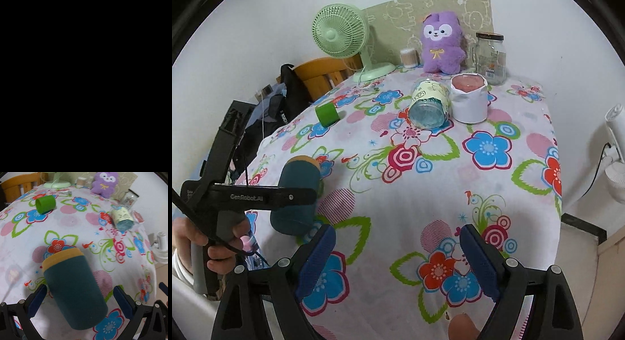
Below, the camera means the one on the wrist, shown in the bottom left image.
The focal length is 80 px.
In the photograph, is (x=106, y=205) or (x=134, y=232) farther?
(x=106, y=205)

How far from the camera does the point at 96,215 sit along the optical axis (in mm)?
245

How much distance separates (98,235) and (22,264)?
0.624 ft

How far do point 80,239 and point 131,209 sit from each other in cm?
55.3

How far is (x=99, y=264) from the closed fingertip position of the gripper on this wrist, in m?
0.062

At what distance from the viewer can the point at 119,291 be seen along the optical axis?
0.089 metres

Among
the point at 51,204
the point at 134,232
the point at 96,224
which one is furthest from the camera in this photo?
the point at 134,232

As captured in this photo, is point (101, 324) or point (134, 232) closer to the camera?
point (101, 324)

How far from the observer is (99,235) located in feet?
0.669

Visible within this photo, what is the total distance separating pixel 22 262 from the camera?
0.122 metres

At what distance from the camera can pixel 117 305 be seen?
0.139m

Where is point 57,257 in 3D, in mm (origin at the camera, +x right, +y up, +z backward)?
(-32, -1, -91)

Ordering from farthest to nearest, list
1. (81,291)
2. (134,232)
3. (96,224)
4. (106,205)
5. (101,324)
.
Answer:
1. (106,205)
2. (134,232)
3. (96,224)
4. (101,324)
5. (81,291)

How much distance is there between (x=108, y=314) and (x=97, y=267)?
0.351 ft

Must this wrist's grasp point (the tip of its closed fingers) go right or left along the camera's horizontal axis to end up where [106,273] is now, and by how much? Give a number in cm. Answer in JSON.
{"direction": "right", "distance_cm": 5.5}

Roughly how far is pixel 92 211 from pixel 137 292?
0.953 ft

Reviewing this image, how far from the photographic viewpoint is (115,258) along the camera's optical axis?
7.36 inches

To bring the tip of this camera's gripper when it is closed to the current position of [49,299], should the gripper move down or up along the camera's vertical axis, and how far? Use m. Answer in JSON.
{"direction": "down", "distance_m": 0.029}

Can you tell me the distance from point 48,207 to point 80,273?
0.200m

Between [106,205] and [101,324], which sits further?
[106,205]

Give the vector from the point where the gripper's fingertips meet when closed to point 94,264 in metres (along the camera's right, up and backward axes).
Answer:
(0.029, 0.027, -0.037)

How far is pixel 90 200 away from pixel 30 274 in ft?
1.181

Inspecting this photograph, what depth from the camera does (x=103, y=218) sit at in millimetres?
247

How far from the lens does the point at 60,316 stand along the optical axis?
0.104 metres

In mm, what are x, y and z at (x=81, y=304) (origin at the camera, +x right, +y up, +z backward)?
(-2, -54, -78)

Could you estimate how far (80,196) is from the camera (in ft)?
0.957

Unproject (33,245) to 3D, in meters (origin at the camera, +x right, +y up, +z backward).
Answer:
(-0.107, 0.025, -0.144)
